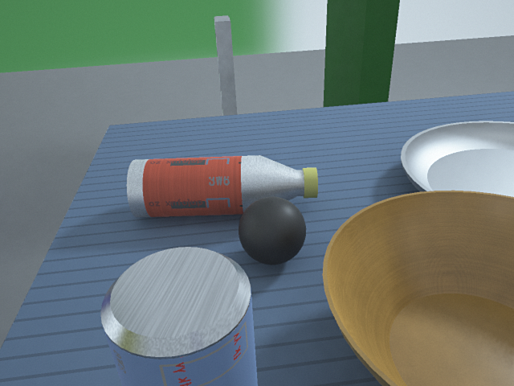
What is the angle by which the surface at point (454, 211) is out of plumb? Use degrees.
29 degrees

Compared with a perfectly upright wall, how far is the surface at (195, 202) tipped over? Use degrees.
1 degree

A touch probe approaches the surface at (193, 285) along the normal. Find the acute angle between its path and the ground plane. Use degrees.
90 degrees

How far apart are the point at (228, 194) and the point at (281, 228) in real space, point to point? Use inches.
3.4 inches

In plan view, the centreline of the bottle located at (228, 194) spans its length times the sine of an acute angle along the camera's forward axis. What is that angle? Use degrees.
1 degree

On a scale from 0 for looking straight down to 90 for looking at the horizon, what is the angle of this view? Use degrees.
59 degrees

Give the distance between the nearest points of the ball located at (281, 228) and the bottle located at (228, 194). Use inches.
0.8 inches

